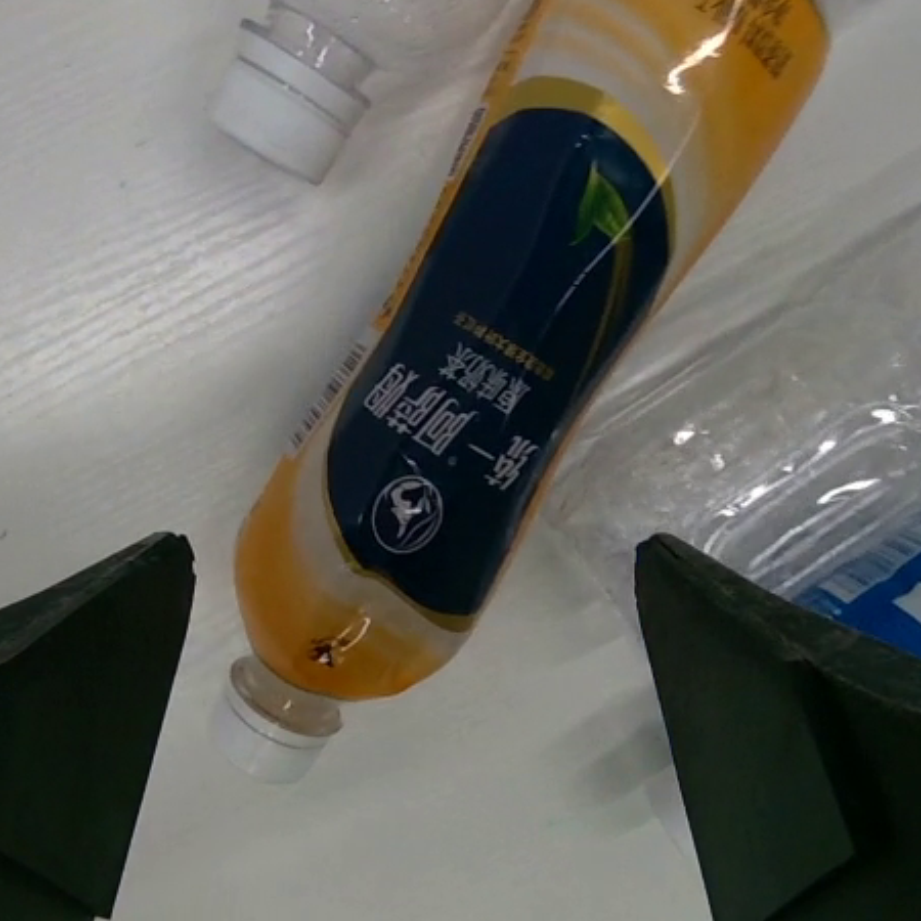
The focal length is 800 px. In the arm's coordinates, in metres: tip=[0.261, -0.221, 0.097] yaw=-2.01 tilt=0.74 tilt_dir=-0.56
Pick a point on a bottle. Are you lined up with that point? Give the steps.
Bottle: at (346, 15)
Spot straight below the gripper: (407, 515)
Gap right in the image: about -0.011 m
Gap up in the image: about 0.112 m
Image right, in the arm's axes = (cos(yaw), sin(yaw)) = (cos(-2.01), sin(-2.01)) = (-0.425, -0.905)
Image up, in the arm's axes = (-sin(yaw), cos(yaw)) = (0.905, -0.425)
Move = gap right * image right + gap up * image up = -0.011 * (-0.425, -0.905) + 0.112 * (0.905, -0.425) = (0.106, -0.038) m
Target = tip + move = (0.261, -0.221) + (0.106, -0.038) = (0.367, -0.259) m
Distance to move = sqrt(0.106^2 + (-0.038)^2) = 0.113 m
Lined up (within 0.02 m)? 0.113 >= 0.02, so no
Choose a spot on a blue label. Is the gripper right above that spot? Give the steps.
Blue label: at (543, 271)
Spot straight below the gripper: (407, 515)
Gap right in the image: about 0.029 m
Gap up in the image: about 0.051 m
Image right, in the arm's axes = (cos(yaw), sin(yaw)) = (cos(-2.01), sin(-2.01)) = (-0.425, -0.905)
Image up, in the arm's axes = (-sin(yaw), cos(yaw)) = (0.905, -0.425)
Move = gap right * image right + gap up * image up = 0.029 * (-0.425, -0.905) + 0.051 * (0.905, -0.425) = (0.034, -0.048) m
Target = tip + move = (0.261, -0.221) + (0.034, -0.048) = (0.295, -0.269) m
Distance to move = sqrt(0.034^2 + (-0.048)^2) = 0.059 m
Lined up (within 0.02 m)? 0.059 >= 0.02, so no
